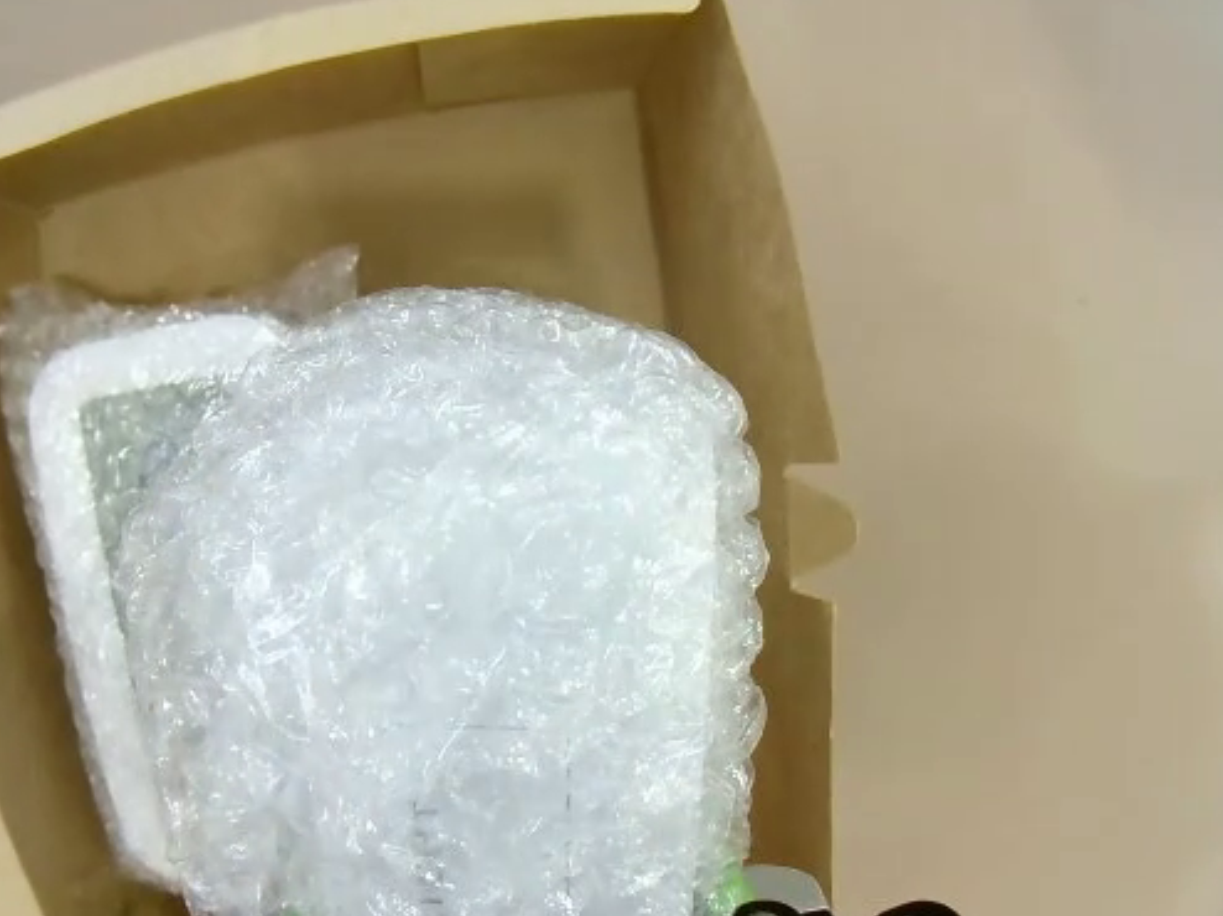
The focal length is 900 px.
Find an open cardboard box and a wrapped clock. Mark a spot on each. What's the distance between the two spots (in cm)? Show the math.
Open cardboard box: at (531, 115), depth ≈ 23.2 cm
Wrapped clock: at (484, 711), depth ≈ 11.0 cm
Difference in the image plane ≈ 14.7 cm
Depth difference = 23.2 − 11.0 = 12.2 cm
Straight-line distance = √(difference in the image plane² + depth difference²) = √(14.7² + 12.2²) = 19.1 cm
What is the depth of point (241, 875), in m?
0.112
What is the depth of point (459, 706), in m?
0.110
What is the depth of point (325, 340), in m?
0.125
